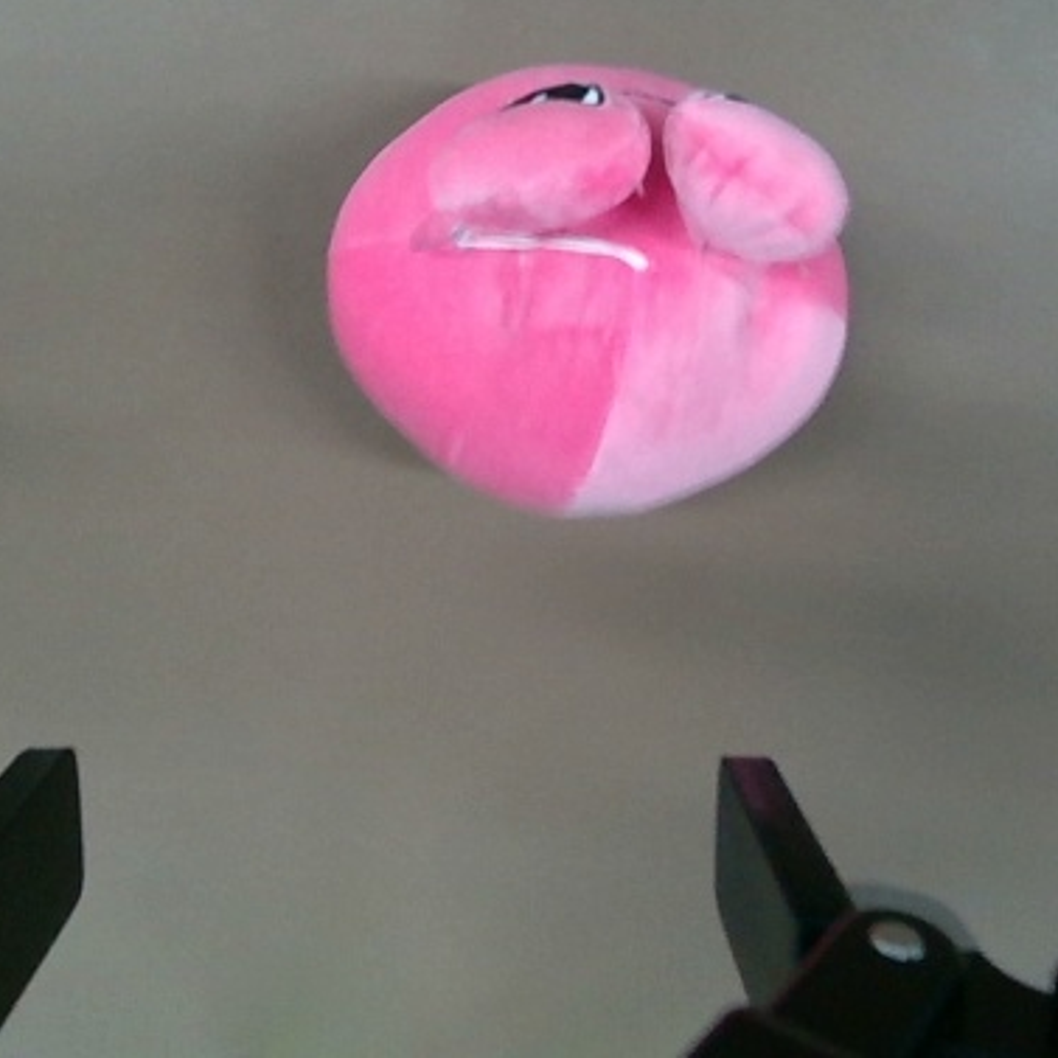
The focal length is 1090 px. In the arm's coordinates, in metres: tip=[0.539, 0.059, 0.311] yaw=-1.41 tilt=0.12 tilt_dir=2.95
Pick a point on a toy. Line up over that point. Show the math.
Toy: at (587, 287)
Where the gripper would land: (469, 422)
Offset right in the image: about 0.039 m
Offset up in the image: about 0.050 m
Image right, in the arm's axes = (cos(yaw), sin(yaw)) = (cos(-1.41), sin(-1.41)) = (0.160, -0.987)
Image up, in the arm's axes = (-sin(yaw), cos(yaw)) = (0.987, 0.160)
Move = offset right * image right + offset up * image up = 0.039 * (0.160, -0.987) + 0.050 * (0.987, 0.160) = (0.056, -0.030) m
Target = tip + move = (0.539, 0.059) + (0.056, -0.030) = (0.595, 0.029) m
Length of the move = sqrt(0.056^2 + (-0.030)^2) = 0.064 m
Already lined up (within 0.02 m)? 0.064 >= 0.02, so no
